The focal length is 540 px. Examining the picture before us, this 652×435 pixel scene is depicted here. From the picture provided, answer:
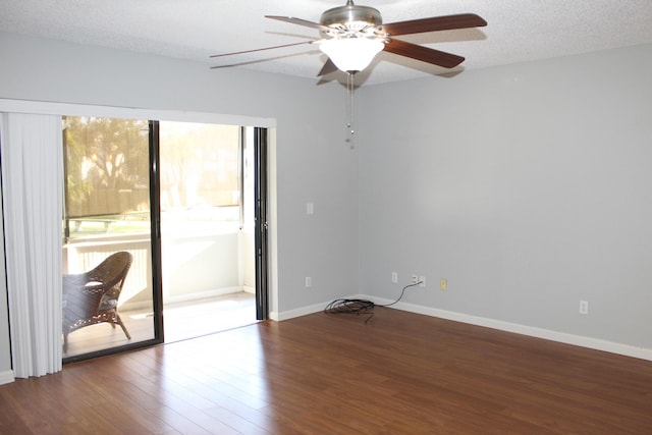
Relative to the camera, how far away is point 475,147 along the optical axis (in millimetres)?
5141

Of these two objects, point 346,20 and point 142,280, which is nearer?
point 346,20

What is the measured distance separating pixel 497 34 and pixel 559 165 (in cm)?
143

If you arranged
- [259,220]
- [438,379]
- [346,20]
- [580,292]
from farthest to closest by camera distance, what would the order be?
[259,220], [580,292], [438,379], [346,20]

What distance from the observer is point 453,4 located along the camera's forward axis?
3113mm

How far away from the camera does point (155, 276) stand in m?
4.67

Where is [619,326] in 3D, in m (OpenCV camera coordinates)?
(2.38, 0.88, 4.34)

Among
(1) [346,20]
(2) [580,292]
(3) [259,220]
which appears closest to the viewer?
(1) [346,20]

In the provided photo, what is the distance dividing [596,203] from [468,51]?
163cm

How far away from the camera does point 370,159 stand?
604cm

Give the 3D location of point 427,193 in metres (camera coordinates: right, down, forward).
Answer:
(1.05, -0.25, 5.54)

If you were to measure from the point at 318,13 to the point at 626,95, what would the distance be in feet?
8.51

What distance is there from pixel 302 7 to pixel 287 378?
252cm

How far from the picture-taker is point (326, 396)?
3.57 metres

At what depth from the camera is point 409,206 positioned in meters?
5.71

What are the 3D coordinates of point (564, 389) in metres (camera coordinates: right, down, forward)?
(1.63, 1.17, 3.65)

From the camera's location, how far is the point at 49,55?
3912 millimetres

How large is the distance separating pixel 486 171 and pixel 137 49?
3.25 metres

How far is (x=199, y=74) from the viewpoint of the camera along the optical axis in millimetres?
4738

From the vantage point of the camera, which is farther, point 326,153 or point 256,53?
point 326,153

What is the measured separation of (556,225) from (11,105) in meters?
4.38

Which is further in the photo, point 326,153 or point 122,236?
point 326,153

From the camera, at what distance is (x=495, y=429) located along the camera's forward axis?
121 inches
